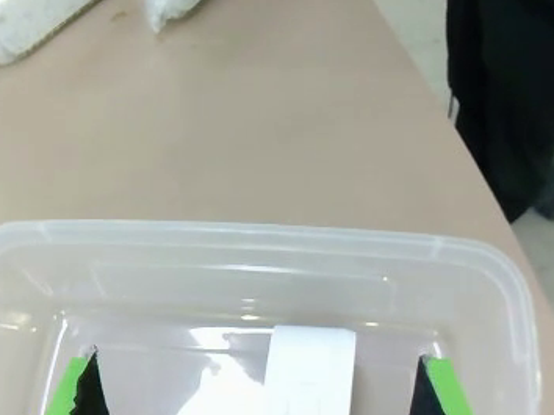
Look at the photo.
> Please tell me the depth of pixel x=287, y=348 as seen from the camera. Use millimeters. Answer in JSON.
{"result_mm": 304}
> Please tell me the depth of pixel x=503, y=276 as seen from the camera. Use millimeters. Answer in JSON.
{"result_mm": 285}
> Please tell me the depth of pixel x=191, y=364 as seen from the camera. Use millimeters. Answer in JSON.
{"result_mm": 376}
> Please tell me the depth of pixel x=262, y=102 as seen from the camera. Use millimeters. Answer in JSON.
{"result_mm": 473}
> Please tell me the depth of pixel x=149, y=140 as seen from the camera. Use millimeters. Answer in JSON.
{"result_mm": 463}
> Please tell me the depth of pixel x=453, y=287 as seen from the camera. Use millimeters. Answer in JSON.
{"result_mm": 322}
